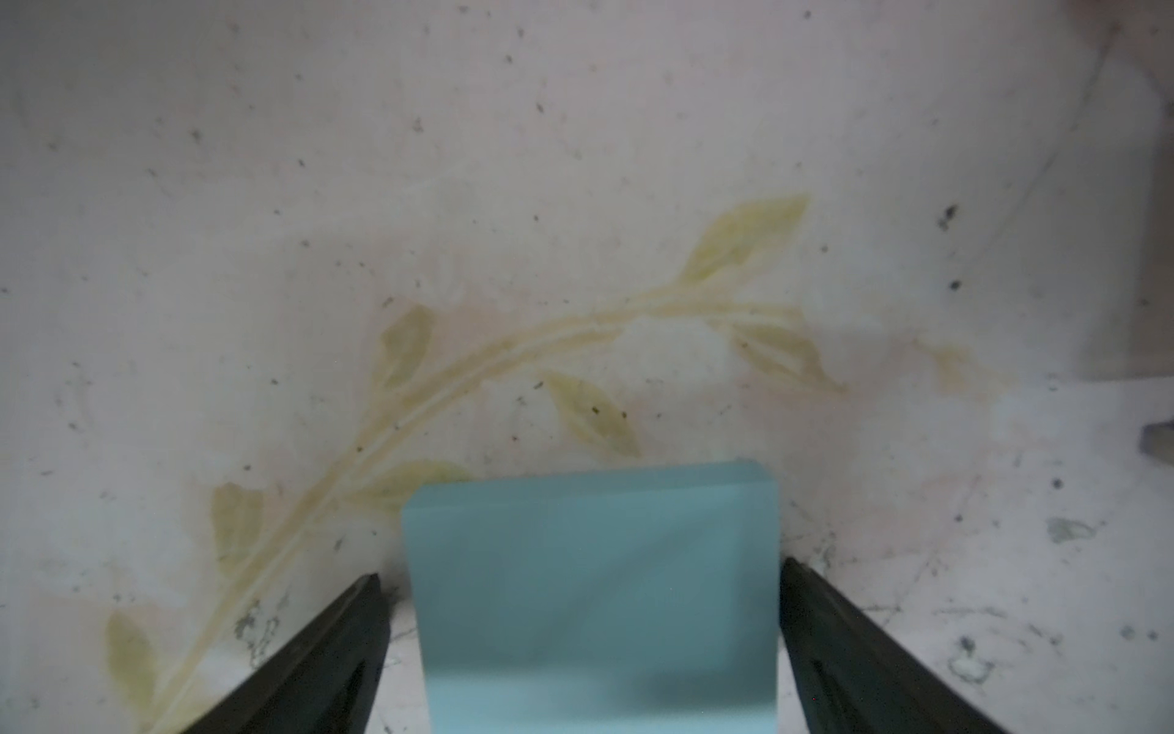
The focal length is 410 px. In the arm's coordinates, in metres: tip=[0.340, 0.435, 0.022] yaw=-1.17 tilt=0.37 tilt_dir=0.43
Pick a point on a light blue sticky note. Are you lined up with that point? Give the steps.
Light blue sticky note: pixel (597, 587)
Going straight down, the gripper lands at: (583, 594)
Gap right in the image ≈ 0.003 m
Gap up in the image ≈ 0.006 m
Image right, in the arm's axes = (cos(yaw), sin(yaw)) = (cos(-1.17), sin(-1.17)) = (0.390, -0.921)
Image up, in the arm's axes = (-sin(yaw), cos(yaw)) = (0.921, 0.390)
Move = gap right × image right + gap up × image up = 0.003 × (0.390, -0.921) + 0.006 × (0.921, 0.390) = (0.007, 0.000) m
Target = tip + move = (0.340, 0.435) + (0.007, 0.000) = (0.347, 0.435) m
Distance to move = √(0.007² + 0.000²) = 0.007 m
Lined up (within 0.02 m)? 0.007 < 0.02, so yes
